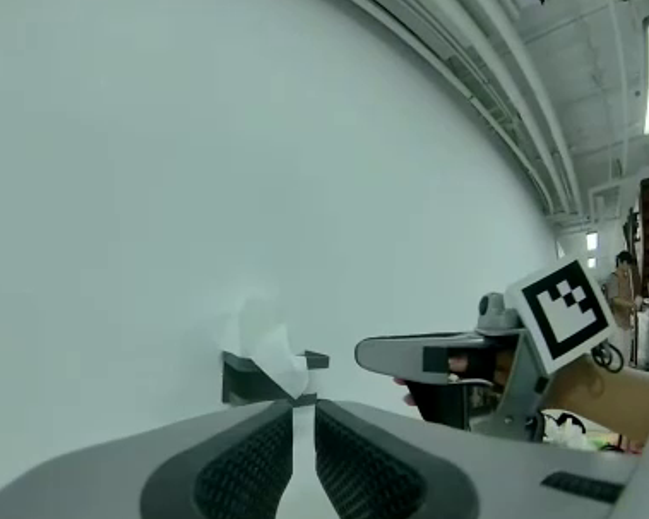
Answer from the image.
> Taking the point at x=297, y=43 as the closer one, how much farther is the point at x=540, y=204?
197.3 cm
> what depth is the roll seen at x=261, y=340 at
39.1 cm
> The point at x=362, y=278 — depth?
66.2 cm
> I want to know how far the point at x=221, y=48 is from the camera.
52.4 cm
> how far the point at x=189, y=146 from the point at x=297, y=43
55.3 cm
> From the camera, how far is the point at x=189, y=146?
44.8 cm
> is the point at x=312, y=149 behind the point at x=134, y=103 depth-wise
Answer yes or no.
yes
